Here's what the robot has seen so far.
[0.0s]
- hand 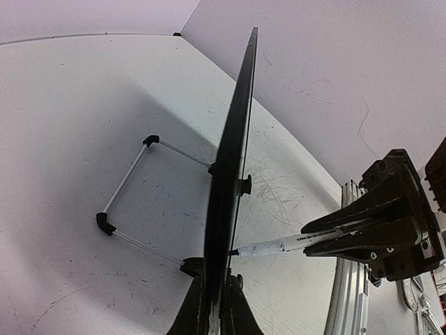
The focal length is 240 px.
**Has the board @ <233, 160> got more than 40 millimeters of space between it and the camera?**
Yes

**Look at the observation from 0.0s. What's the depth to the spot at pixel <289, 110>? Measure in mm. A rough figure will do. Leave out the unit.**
678

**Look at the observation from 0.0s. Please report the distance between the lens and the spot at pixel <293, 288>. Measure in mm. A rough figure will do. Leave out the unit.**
306

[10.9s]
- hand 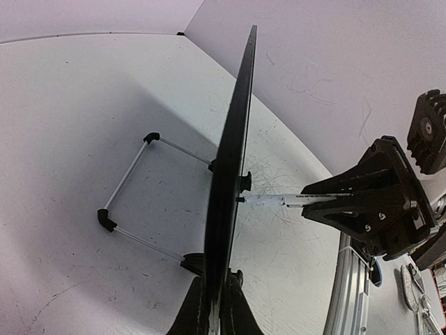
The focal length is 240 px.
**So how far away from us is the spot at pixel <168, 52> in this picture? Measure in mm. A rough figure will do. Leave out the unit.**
571

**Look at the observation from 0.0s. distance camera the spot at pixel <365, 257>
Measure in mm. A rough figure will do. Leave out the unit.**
154

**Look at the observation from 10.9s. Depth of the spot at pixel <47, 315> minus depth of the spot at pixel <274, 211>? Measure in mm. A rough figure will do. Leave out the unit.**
-258

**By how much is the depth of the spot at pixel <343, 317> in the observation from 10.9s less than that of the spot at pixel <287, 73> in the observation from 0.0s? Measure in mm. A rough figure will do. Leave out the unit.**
342

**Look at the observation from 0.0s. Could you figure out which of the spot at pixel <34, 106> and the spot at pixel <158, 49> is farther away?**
spot at pixel <158, 49>

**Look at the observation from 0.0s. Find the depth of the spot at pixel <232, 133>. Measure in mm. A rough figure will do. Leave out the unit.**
70

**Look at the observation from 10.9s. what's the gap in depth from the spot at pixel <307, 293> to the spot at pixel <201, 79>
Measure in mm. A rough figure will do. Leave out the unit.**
254

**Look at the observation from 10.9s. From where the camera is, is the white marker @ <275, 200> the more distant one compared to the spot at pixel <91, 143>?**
No

